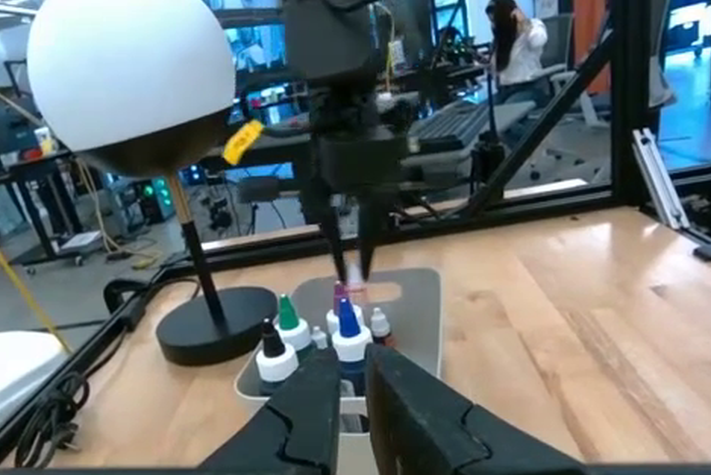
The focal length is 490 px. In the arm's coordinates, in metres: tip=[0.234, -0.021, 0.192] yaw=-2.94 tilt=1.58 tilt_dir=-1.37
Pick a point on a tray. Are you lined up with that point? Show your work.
Tray: at (417, 299)
Going straight down, the gripper lands: below the picture
Error right in the picture: about 0.075 m
Error up in the picture: about 0.337 m
Picture right, in the arm's axes = (cos(yaw), sin(yaw)) = (cos(-2.94), sin(-2.94)) = (-0.980, -0.200)
Picture up, in the arm's axes = (-sin(yaw), cos(yaw)) = (0.200, -0.980)
Move = error right * picture right + error up * picture up = 0.075 * (-0.980, -0.200) + 0.337 * (0.200, -0.980) = (-0.006, -0.345) m
Goal = tip + move = (0.234, -0.021) + (-0.006, -0.345) = (0.228, -0.366) m
Distance to move = sqrt((-0.006)^2 + (-0.345)^2) = 0.345 m
Lined up (within 0.02 m)? 0.345 >= 0.02, so no
